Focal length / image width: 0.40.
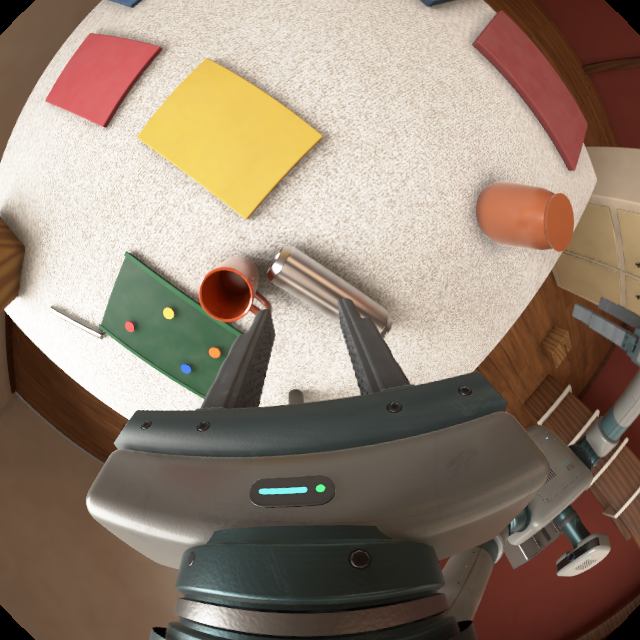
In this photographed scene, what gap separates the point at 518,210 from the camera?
306 mm

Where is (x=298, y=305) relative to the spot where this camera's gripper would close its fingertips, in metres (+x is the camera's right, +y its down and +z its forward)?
(-0.026, -0.023, 0.239)

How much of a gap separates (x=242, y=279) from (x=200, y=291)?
0.104m

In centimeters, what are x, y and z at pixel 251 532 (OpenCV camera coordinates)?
(-1.3, 3.9, 3.5)

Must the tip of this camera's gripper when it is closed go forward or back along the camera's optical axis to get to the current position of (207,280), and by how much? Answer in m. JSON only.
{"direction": "forward", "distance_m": 0.122}

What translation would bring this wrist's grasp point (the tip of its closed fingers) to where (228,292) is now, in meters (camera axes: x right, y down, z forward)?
(-0.143, -0.045, 0.207)

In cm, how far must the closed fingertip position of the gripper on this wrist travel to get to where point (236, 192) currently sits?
26.3

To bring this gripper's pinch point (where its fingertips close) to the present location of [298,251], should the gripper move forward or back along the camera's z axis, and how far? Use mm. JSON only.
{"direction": "forward", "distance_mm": 163}

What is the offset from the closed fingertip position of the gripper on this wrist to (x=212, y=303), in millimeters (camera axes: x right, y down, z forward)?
(-143, -22, 141)

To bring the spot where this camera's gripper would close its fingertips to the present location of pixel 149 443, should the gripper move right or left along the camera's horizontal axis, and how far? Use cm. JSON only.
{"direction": "left", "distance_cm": 4.2}

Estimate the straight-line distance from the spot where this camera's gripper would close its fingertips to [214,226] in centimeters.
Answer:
27.3

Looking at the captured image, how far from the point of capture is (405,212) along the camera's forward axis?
1.322 feet

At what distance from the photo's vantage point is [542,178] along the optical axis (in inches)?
15.33

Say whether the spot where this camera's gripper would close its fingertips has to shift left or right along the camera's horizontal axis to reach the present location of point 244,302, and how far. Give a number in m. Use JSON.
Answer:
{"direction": "left", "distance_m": 0.104}

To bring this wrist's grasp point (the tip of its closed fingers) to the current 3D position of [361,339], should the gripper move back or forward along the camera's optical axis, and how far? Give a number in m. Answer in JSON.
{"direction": "back", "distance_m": 0.073}

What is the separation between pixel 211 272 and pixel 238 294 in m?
0.114

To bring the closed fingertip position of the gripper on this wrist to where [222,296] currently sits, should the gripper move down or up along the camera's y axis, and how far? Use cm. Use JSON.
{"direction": "up", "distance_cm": 3.6}

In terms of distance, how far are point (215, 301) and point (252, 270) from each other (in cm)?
7.2

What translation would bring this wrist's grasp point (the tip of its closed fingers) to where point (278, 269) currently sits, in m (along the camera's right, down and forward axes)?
(-0.047, -0.069, 0.148)

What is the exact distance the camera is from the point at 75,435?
4.840 ft
